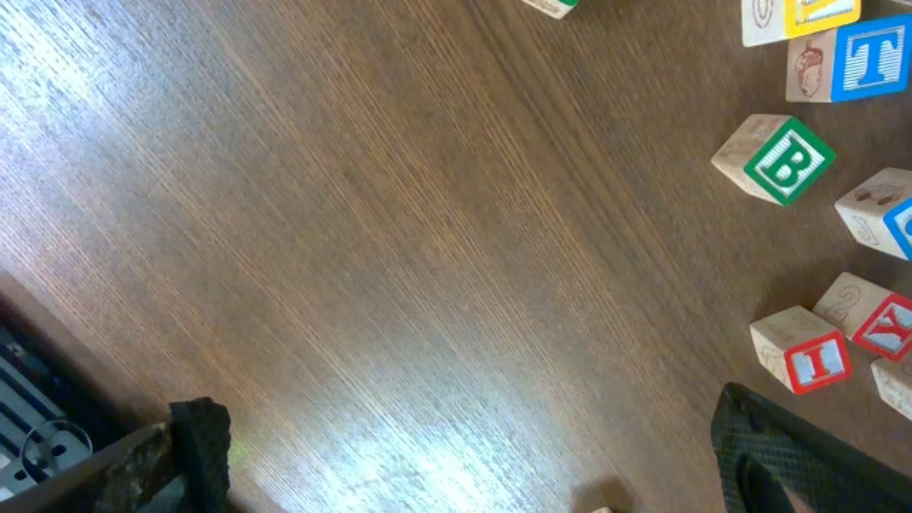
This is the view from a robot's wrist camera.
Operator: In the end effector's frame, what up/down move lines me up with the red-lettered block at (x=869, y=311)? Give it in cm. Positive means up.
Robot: -5.6
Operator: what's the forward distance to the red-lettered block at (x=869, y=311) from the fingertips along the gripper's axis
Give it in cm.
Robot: 12.8
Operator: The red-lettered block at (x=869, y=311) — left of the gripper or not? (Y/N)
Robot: N
